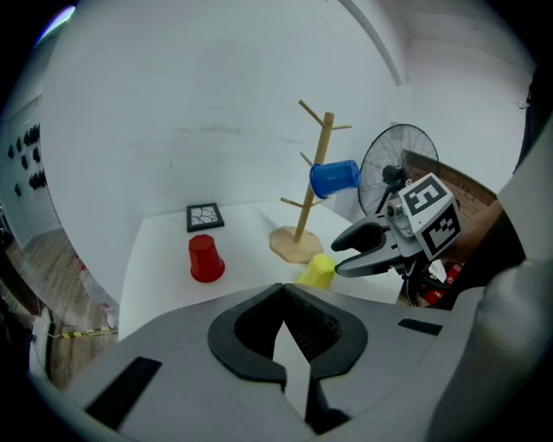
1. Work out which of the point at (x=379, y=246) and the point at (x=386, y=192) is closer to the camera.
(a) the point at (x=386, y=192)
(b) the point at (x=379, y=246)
b
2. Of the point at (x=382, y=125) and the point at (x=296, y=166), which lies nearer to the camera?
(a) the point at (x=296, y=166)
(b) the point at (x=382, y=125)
a
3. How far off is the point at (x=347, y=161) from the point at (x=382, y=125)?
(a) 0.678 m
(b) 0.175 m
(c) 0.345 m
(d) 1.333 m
d
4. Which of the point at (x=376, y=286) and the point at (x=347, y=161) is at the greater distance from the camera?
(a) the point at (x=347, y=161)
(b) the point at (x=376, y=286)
b
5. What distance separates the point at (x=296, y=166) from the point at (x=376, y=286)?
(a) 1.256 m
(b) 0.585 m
b
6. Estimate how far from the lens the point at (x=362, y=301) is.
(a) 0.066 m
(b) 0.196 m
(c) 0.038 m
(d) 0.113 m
a
